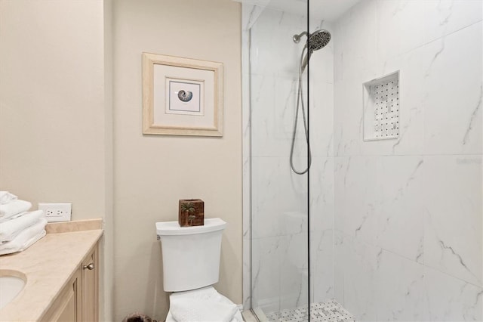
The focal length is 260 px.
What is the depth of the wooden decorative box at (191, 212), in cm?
164.1
